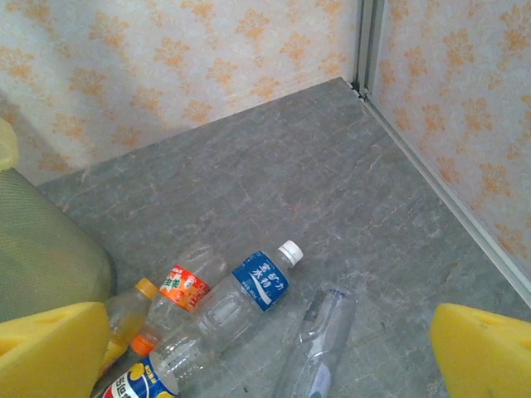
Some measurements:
Panning which way, left or right, would carry the orange-label bottle at x=183, y=288 out of view before it ever reaches the centre?
=> Right
Suppose the robot wants the orange-label bottle at x=183, y=288 dead centre in its view. Should it rotate the camera right or left?
=> Left
